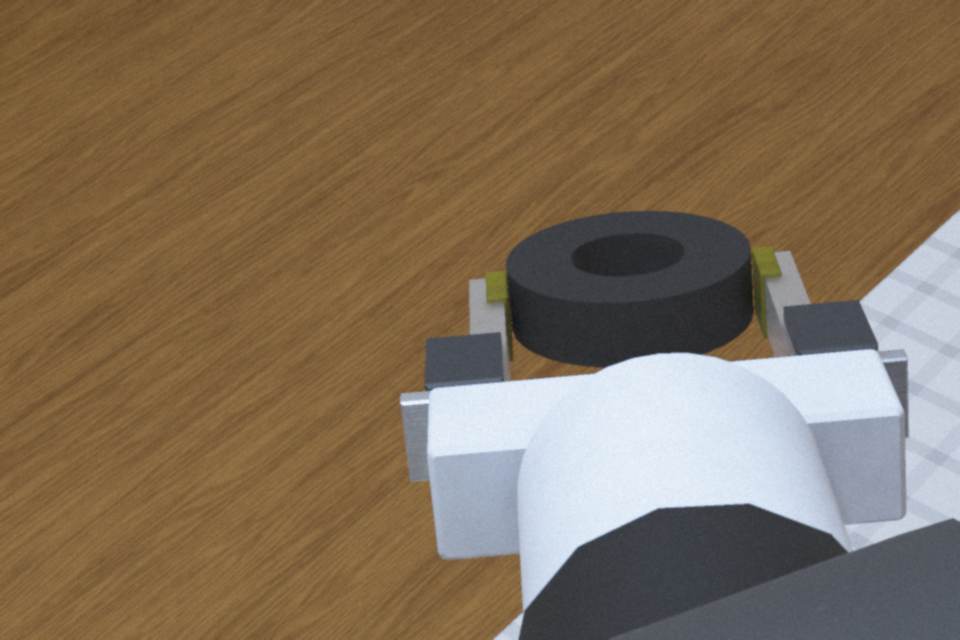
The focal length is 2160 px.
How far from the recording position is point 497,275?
59.3cm

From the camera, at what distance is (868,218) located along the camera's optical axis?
2.239m

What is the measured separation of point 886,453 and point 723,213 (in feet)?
5.831

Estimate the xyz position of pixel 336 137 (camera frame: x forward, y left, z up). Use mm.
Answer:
(2378, 158, 201)

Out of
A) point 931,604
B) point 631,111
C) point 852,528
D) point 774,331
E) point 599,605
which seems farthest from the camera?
point 631,111

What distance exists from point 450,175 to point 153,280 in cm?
34.3

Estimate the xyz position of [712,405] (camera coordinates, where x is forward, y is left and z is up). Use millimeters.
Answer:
(451, -49, -18)

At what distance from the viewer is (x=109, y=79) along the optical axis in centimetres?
247.9

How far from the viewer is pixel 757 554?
0.386m

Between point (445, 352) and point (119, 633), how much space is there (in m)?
1.354

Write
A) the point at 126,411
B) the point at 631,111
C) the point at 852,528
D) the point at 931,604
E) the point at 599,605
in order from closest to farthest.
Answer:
the point at 931,604, the point at 599,605, the point at 852,528, the point at 126,411, the point at 631,111

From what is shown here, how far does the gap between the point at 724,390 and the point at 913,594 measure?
123 mm

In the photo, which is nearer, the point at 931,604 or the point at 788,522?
the point at 931,604

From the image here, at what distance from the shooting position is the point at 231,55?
2.509 metres

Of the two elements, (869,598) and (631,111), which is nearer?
(869,598)

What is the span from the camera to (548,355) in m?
0.585

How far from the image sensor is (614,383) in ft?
1.534

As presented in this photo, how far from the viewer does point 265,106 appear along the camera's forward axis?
7.966ft

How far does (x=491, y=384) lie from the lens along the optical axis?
517 millimetres

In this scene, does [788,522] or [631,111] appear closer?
[788,522]

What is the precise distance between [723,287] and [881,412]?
0.100 m

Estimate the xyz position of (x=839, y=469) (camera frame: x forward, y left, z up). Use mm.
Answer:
(490, -82, -34)

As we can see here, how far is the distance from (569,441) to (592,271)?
16.3cm
